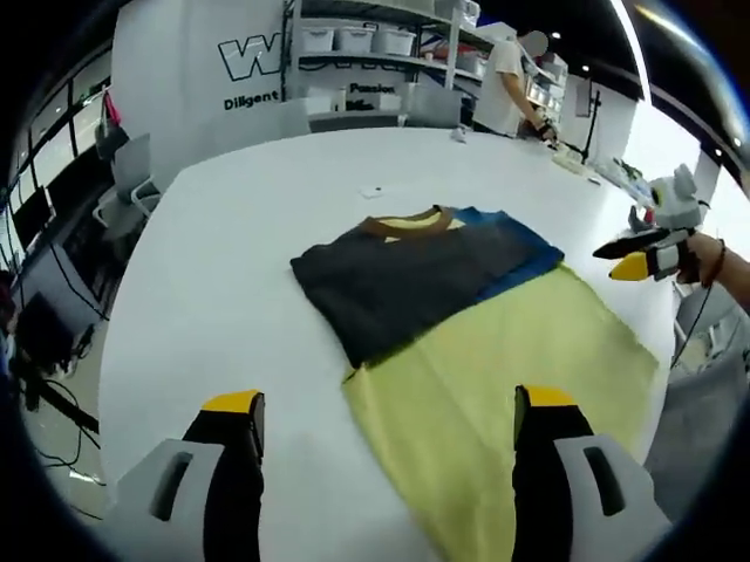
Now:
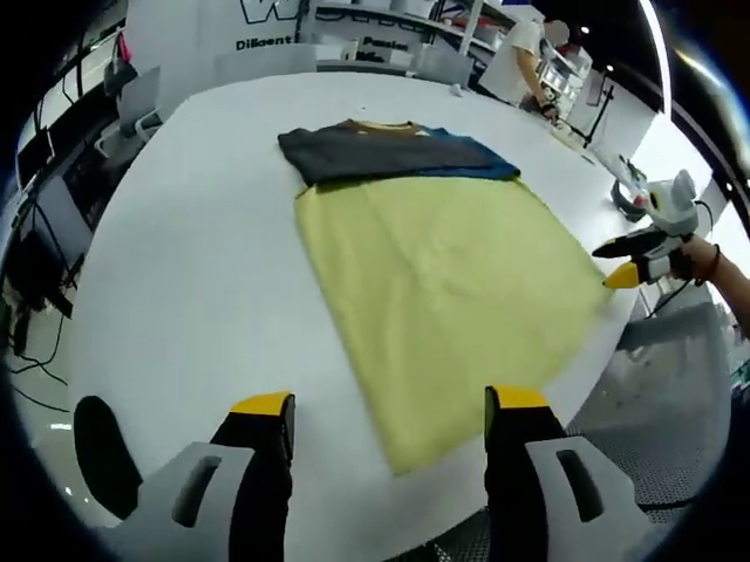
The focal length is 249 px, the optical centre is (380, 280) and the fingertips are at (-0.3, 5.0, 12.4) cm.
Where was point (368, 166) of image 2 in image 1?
[417, 312]
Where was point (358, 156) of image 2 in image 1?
[399, 293]
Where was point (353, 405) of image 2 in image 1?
out of view
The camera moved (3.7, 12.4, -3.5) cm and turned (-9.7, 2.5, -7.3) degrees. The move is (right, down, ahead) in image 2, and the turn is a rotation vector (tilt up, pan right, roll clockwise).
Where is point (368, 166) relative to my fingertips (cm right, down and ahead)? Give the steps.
Same point in image 1: (417, 312)
Lens distortion: too large to triangulate
Estimated depth ≈ 26.4 cm
Right of the camera ≈ -1.4 cm
Down from the camera ≈ -13.1 cm
From the fingertips = (right, down, depth) − fingertips = (-1.4, -13.1, 26.4) − (-0.3, 5.0, 12.4) = (-1.1, -18.1, 14.0) cm
If I closed now, would that point be between the fingertips? no
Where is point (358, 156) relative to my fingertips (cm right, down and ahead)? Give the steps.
Same point in image 1: (399, 293)
Lens distortion: too large to triangulate
Estimated depth ≈ 27.6 cm
Right of the camera ≈ -2.8 cm
Down from the camera ≈ -15.2 cm
From the fingertips = (right, down, depth) − fingertips = (-2.8, -15.2, 27.6) − (-0.3, 5.0, 12.4) = (-2.5, -20.2, 15.2) cm
If I closed now, would that point be between the fingertips? no
